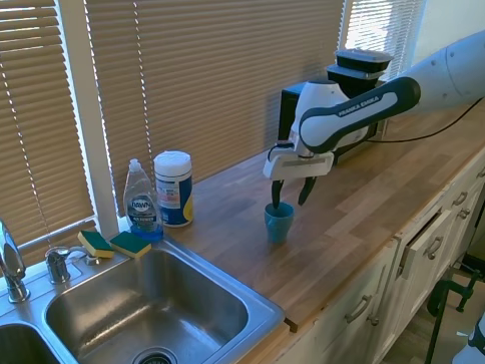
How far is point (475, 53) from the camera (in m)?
0.66
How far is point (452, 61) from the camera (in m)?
0.68
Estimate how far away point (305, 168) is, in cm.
105.5
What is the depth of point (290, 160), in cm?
102.3
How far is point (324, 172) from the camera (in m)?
1.09
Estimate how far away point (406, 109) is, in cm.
74.0
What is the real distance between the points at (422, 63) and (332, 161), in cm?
37.7
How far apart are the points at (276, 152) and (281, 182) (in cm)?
9.0
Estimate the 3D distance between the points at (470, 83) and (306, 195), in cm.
50.6
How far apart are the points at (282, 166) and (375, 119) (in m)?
0.29
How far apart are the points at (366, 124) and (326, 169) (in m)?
0.31
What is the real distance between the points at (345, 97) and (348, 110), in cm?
14.1
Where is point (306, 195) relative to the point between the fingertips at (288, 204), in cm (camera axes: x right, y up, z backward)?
4.8, 2.5, 0.8
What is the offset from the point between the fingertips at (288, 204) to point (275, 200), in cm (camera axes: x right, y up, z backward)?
-4.2, 1.1, 3.4
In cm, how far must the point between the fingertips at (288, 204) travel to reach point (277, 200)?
5.8
